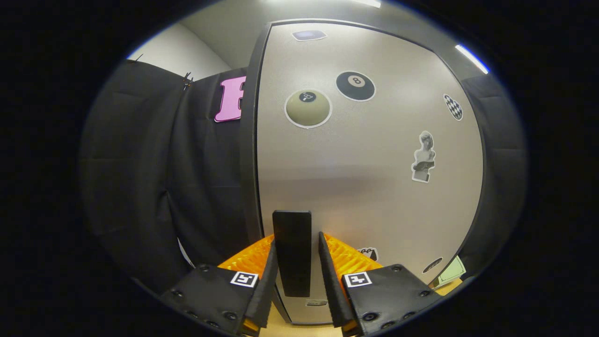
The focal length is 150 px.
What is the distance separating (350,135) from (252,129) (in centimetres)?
9.4

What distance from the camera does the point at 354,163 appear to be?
13.1 centimetres

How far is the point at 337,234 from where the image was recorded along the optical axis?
13.7 cm

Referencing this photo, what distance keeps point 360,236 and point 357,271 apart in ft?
0.227

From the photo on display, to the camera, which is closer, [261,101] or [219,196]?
[261,101]

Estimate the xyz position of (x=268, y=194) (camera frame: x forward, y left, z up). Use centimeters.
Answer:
(13.7, 3.0, -2.4)

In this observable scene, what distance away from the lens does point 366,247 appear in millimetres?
136

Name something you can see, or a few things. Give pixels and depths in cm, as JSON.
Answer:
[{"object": "dark upright handle", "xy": [291, 272], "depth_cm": 11.5}, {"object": "cabinet door", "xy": [365, 187], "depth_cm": 13.2}]

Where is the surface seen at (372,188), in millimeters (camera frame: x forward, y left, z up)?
(132, -70, -18)

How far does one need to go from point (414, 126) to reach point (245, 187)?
7.76 inches

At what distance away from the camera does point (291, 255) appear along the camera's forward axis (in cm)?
11.4

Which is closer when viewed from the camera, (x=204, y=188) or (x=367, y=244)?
(x=367, y=244)

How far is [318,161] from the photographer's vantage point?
13.3 centimetres

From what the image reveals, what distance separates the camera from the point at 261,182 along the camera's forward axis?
137mm

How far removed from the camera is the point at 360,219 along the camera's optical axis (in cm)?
13.5

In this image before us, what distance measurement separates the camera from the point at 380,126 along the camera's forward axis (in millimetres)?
127

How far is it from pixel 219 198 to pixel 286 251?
50.6cm
